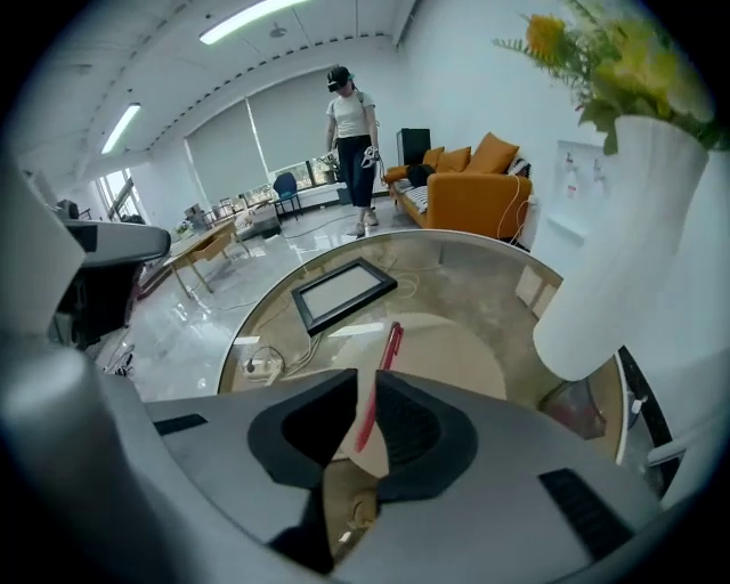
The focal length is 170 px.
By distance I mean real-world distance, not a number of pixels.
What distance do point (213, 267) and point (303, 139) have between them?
8.280 feet

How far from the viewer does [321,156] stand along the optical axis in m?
2.59

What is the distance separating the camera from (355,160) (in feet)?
4.42

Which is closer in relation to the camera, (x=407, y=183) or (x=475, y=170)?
(x=475, y=170)

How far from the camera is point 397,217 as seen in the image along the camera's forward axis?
187.6cm

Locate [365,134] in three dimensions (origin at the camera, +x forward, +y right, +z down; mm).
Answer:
(1207, -24, -1301)

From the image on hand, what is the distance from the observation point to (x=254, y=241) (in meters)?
2.27

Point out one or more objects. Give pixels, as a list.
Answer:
- round table (480, 285)

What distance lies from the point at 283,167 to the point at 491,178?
333.7 centimetres

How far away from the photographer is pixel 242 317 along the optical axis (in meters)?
0.96

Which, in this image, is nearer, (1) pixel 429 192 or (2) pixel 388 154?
(1) pixel 429 192

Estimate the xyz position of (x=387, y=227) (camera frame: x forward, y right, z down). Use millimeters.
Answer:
(1680, 189, -580)

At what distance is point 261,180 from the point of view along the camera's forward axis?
9.010 ft

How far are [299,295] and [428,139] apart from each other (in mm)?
2690

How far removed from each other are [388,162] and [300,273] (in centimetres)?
303.3

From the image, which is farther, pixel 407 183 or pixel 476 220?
pixel 407 183

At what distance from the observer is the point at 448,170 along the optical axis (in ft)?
4.21

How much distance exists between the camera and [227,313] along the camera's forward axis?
1.02 meters
